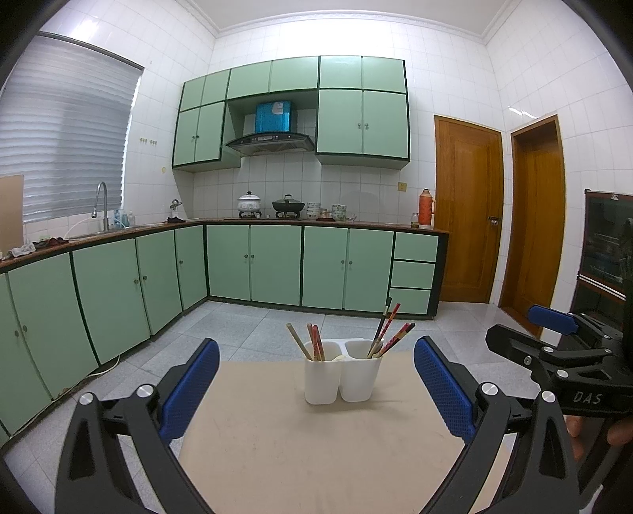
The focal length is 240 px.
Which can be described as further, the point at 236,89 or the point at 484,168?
the point at 484,168

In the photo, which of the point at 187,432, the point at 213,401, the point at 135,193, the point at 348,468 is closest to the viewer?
the point at 348,468

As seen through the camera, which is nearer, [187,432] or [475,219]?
[187,432]

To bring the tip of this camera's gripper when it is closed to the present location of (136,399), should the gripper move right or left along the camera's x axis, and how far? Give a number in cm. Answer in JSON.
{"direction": "left", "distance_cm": 6.6}

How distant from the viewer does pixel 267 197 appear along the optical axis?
243.8 centimetres

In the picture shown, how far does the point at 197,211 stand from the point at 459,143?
3.050m

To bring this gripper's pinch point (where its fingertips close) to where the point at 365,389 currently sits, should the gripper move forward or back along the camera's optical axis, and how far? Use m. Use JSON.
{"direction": "forward", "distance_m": 0.319}

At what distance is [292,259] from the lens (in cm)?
200.8

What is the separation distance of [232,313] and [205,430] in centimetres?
173.8

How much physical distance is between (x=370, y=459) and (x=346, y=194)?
7.479 feet

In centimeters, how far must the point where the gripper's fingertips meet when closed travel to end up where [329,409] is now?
39.7

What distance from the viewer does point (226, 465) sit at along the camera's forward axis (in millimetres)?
277

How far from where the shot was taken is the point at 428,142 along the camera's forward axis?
6.674ft

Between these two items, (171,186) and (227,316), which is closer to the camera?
(227,316)

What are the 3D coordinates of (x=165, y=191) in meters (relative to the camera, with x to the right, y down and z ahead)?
(-1.548, -0.792, 2.044)

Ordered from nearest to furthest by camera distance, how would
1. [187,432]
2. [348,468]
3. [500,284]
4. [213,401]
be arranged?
[348,468], [187,432], [213,401], [500,284]

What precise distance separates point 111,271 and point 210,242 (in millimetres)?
1107

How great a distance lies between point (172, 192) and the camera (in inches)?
84.76

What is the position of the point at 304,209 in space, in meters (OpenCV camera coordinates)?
(-0.110, -0.555, 2.219)

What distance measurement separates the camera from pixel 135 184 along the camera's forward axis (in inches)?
63.82

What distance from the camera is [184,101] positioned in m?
1.854

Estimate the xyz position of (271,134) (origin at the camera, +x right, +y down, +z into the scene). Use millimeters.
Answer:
(-389, -1168, 1841)

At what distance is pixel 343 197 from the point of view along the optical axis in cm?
232.6

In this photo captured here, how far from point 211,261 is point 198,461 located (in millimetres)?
2062

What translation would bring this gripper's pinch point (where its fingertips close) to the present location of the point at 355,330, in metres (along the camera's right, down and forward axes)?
(0.299, 0.439, 1.677)

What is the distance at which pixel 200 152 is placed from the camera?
198.0cm

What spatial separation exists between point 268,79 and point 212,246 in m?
1.688
